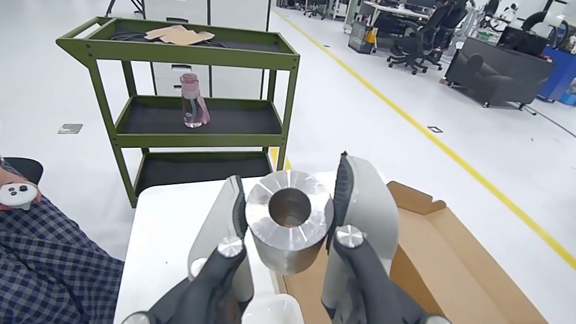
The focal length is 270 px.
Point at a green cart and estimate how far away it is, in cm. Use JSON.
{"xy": [197, 141], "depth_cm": 100.6}
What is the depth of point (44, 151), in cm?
149.1
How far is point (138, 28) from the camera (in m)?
0.976
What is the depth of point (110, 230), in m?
1.177
